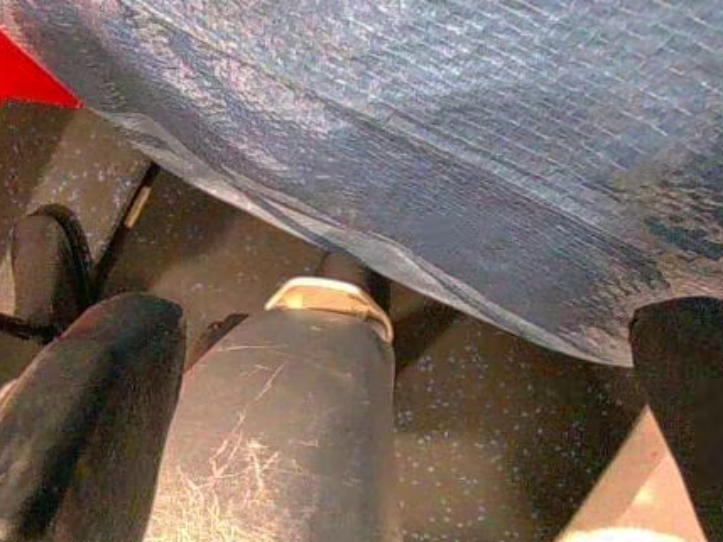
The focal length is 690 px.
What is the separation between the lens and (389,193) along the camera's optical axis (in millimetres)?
159

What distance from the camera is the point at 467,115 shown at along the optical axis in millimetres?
105

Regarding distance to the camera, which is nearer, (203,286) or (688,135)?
(688,135)

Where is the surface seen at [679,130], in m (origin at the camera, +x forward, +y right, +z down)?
(0.090, 0.041, -0.018)

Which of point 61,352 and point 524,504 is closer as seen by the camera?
point 61,352

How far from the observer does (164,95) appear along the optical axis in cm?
18.7

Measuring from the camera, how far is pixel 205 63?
0.145 meters

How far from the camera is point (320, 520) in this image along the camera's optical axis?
125mm

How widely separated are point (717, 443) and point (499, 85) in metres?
0.053

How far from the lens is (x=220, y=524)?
0.118 m

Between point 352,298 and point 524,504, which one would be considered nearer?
point 352,298

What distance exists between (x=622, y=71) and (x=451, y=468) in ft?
1.910

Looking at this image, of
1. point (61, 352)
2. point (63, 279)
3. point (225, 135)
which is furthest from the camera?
point (63, 279)

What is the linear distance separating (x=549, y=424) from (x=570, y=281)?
0.484 m

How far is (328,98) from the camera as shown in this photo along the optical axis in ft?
0.385

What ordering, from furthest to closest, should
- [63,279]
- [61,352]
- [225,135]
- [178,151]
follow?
[63,279]
[178,151]
[225,135]
[61,352]

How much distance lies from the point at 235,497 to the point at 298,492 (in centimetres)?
1.2

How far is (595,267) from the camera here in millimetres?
144

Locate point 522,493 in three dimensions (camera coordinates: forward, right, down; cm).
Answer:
(62.5, 14.2, 19.7)

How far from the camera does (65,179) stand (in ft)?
2.009

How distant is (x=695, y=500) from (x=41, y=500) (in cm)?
8.0

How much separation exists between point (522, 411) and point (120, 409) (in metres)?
0.573

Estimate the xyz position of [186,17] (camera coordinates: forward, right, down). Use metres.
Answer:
(0.116, -0.031, -0.044)
